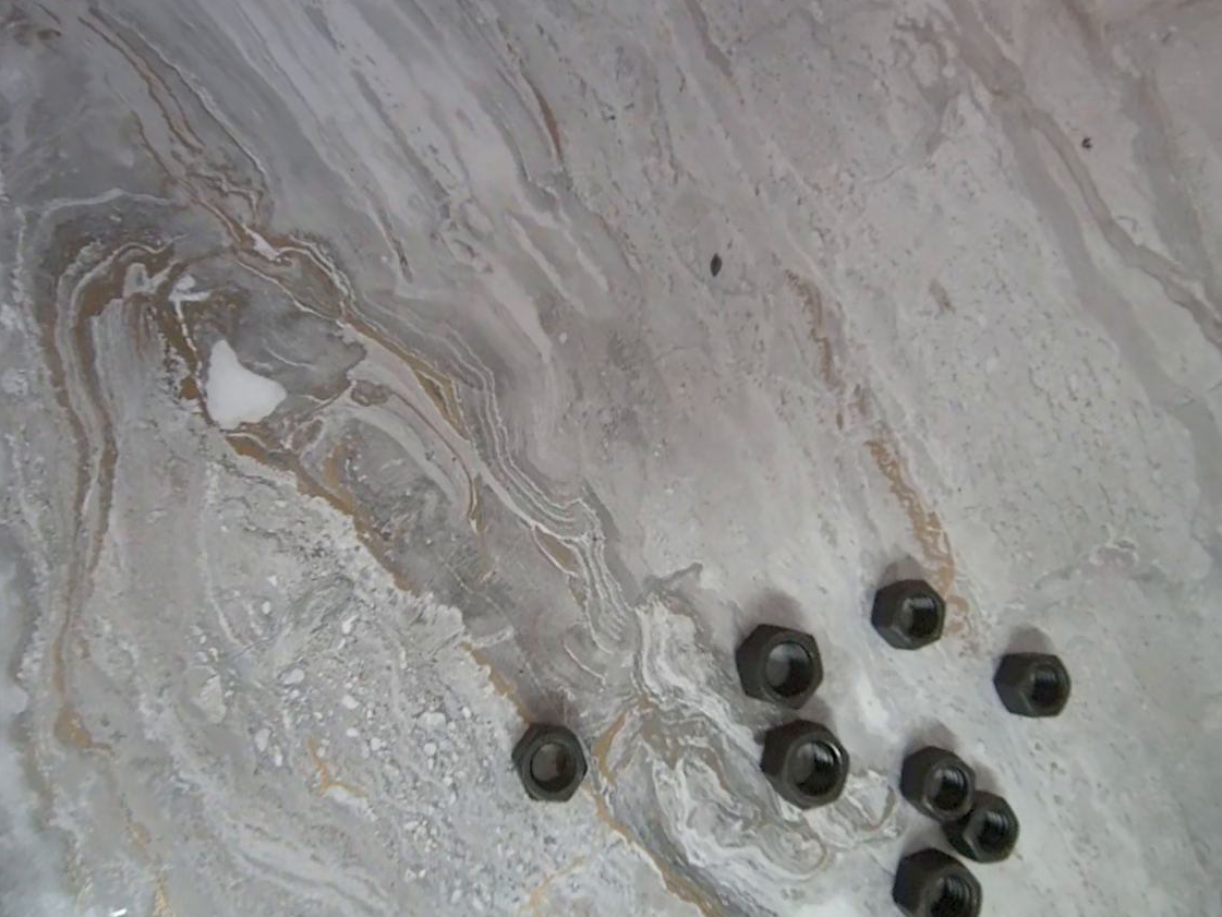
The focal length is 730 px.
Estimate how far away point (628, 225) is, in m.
0.211
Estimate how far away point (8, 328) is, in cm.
18.2
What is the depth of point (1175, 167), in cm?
24.6
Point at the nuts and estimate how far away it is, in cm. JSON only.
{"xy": [807, 762], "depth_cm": 21.4}
